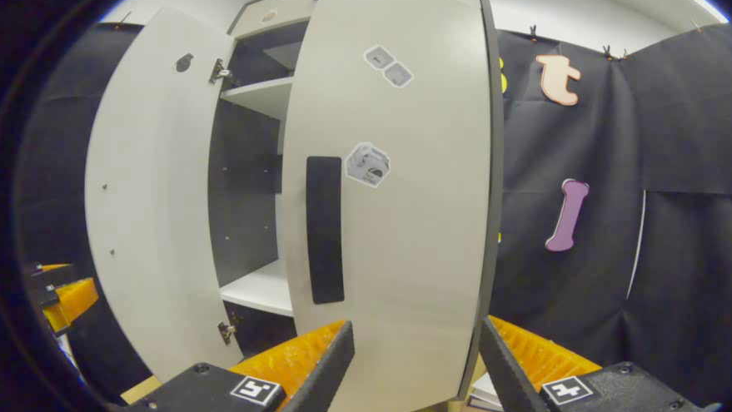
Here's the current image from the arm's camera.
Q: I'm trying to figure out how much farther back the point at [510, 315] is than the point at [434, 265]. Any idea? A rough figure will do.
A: ~20 in.
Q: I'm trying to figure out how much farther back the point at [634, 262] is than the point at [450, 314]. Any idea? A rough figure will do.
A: ~10 in.
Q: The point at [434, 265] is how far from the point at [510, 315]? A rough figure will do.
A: ~31 in.
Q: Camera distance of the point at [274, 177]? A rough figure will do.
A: ~29 in.
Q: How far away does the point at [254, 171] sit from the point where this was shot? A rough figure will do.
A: ~26 in.
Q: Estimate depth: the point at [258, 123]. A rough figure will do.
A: ~25 in.
